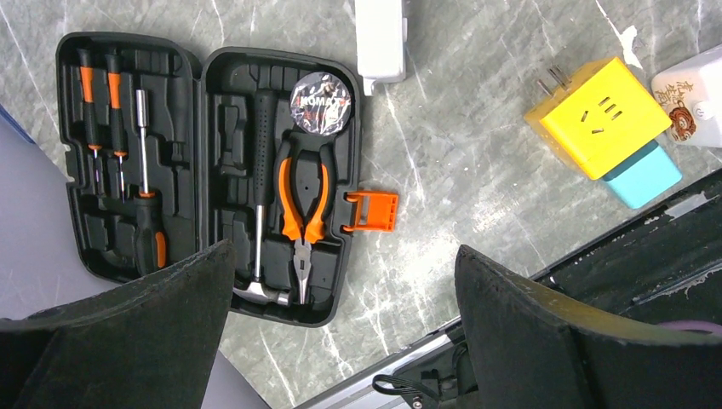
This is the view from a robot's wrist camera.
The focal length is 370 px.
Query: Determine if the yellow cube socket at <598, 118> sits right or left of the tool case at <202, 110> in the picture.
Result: right
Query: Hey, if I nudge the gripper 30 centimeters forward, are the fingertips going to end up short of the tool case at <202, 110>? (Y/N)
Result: N
